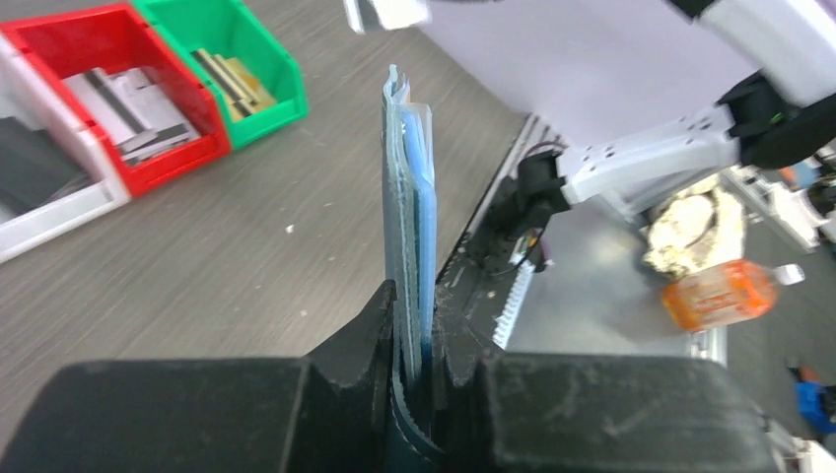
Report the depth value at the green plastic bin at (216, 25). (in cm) roughly 54.5 cm
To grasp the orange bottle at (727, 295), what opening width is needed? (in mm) roughly 101 mm
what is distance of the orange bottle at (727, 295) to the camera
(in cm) roughly 72.1 cm
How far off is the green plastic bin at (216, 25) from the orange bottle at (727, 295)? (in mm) roughly 889 mm
